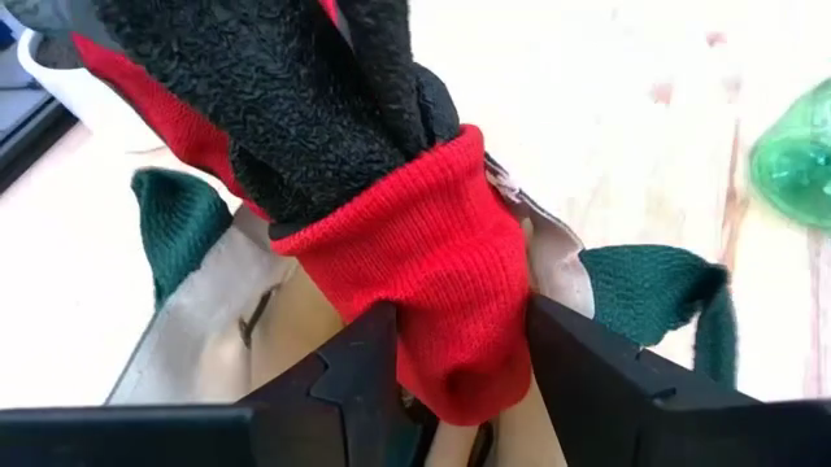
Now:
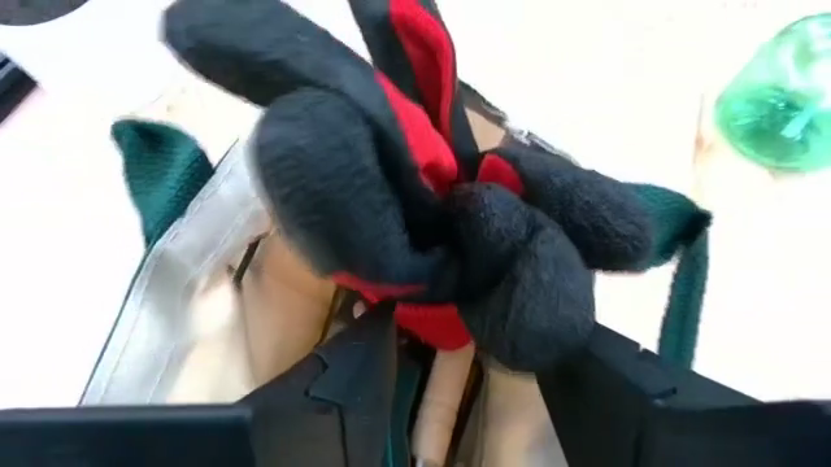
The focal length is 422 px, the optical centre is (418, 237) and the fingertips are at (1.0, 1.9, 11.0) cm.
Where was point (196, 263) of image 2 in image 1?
[208, 317]
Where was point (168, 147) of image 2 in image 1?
[187, 194]
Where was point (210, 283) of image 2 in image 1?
[221, 337]
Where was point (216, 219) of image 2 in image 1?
[231, 270]
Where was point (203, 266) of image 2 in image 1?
[215, 319]
